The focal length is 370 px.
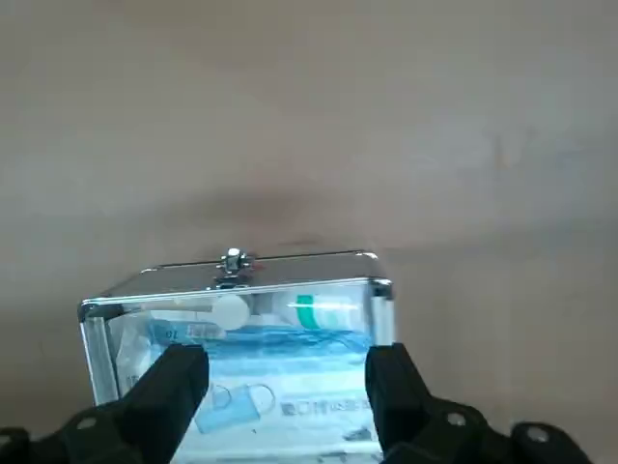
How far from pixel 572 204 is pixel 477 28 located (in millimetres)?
201

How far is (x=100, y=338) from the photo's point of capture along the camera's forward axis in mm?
314

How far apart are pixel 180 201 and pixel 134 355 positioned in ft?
0.531

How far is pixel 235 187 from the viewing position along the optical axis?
397 millimetres

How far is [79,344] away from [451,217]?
0.445 m

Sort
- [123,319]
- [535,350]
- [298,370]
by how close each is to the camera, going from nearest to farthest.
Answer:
[298,370] < [123,319] < [535,350]

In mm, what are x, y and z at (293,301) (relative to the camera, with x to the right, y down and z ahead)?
(-15, 53, 304)

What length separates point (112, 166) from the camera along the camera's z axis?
0.401 m

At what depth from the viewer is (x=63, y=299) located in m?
0.427

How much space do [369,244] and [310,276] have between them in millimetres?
116

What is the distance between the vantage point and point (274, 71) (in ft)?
1.235

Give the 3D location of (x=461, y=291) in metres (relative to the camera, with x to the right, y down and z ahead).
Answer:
(0.160, 0.060, 0.400)

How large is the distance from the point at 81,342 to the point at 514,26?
1.883ft

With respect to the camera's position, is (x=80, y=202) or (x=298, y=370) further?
(x=80, y=202)

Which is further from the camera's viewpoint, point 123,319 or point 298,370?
point 123,319

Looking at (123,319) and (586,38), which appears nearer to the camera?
(123,319)

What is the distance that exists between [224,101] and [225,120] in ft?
0.064

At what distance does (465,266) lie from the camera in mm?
396

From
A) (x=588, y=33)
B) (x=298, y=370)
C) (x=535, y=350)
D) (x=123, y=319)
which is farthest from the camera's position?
(x=535, y=350)

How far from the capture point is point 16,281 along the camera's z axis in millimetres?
427

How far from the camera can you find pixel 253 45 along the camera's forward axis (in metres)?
0.374

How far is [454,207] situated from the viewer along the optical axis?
387 mm

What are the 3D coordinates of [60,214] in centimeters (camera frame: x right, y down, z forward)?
(-28.0, -2.4, 41.2)
